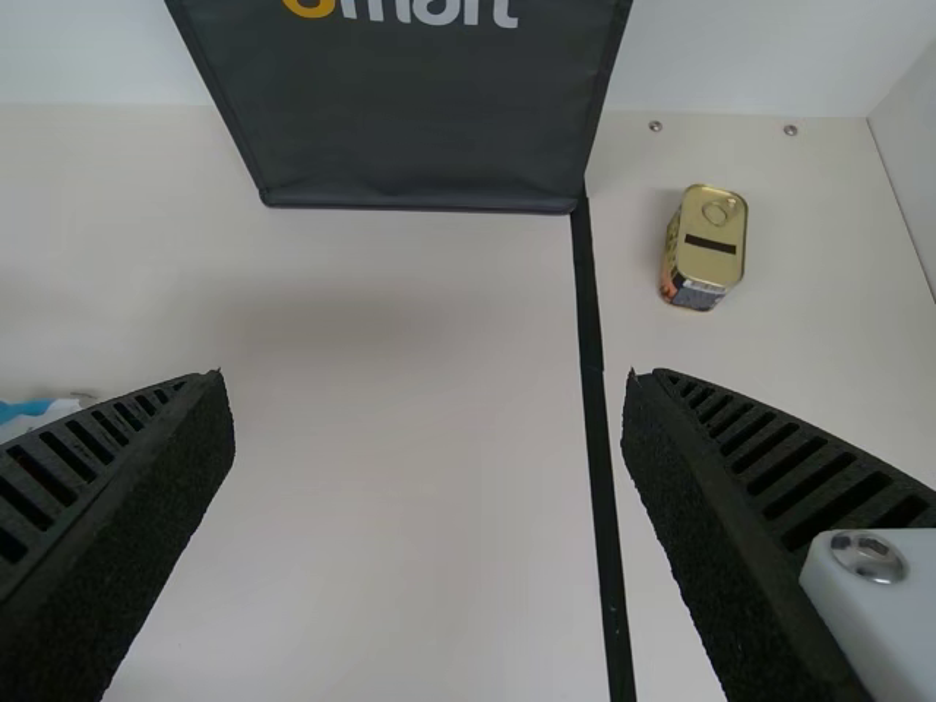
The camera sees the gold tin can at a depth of forty-seven centimetres.
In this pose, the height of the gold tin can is five centimetres.
